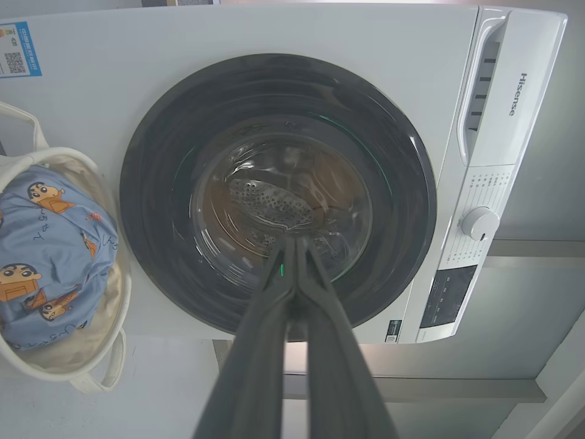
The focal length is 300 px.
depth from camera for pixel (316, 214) Approx. 48.5 centimetres.
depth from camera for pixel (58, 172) Approx. 38.8 centimetres.
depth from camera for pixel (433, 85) Approx. 35.3 centimetres.
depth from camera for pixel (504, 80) Approx. 36.4 centimetres.
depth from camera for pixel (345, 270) Approx. 50.0 centimetres.
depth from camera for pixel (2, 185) Approx. 28.3 centimetres.
